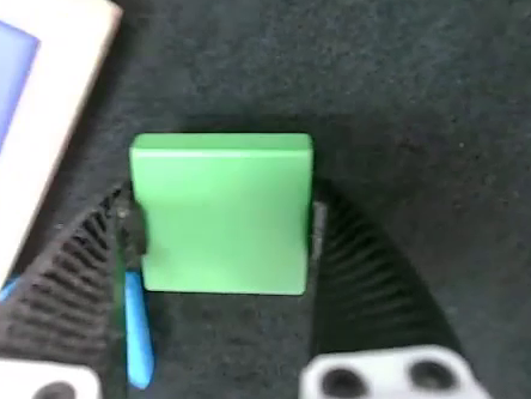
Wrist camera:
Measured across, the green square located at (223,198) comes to 4 centimeters.
